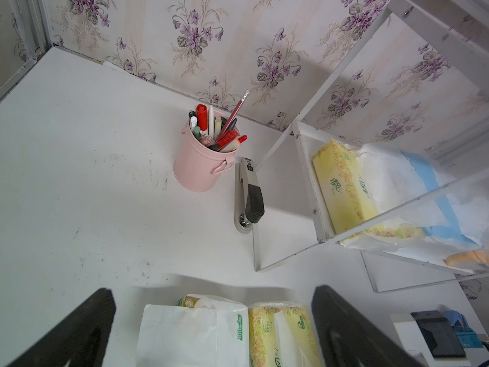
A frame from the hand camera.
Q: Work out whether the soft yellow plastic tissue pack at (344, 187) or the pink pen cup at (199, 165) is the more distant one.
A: The pink pen cup
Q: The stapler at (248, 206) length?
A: 14.4 cm
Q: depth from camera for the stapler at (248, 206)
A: 37.1 cm
